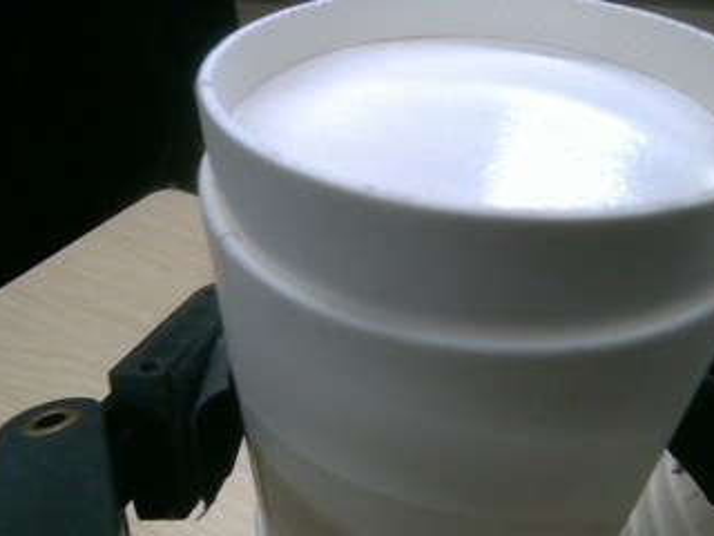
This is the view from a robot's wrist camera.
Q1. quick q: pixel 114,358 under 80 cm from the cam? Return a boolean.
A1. true

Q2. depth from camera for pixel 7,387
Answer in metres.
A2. 0.382 m

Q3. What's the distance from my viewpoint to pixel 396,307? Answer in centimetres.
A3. 4.3 cm

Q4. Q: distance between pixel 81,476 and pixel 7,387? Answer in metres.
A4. 0.405 m

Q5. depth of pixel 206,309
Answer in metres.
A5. 0.084 m

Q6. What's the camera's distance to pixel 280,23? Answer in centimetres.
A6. 7.1 cm

